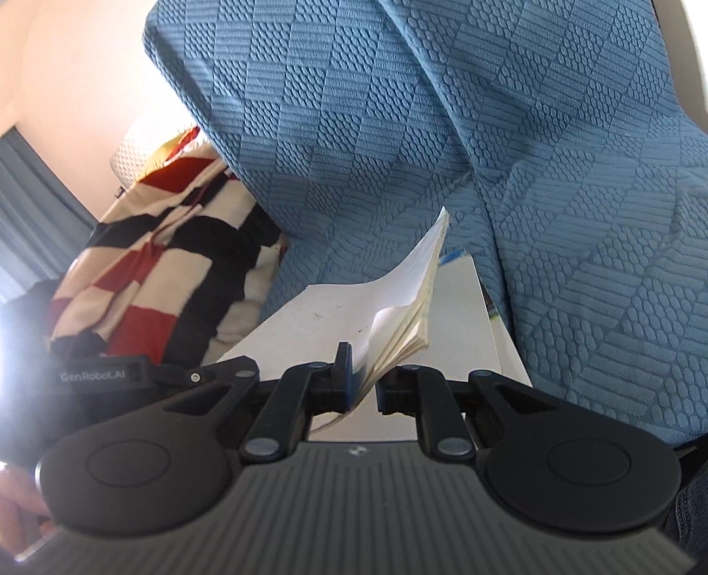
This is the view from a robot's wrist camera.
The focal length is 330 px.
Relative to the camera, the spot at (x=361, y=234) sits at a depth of 50.0 cm.
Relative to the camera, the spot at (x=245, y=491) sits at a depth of 4.3 cm.
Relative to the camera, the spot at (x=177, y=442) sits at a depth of 5.2 cm.
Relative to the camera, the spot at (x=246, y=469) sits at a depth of 4.9 cm.
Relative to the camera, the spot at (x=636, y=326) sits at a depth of 18.9 cm.
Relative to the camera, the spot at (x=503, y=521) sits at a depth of 3.6 cm.
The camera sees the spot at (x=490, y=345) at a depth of 21.5 cm.
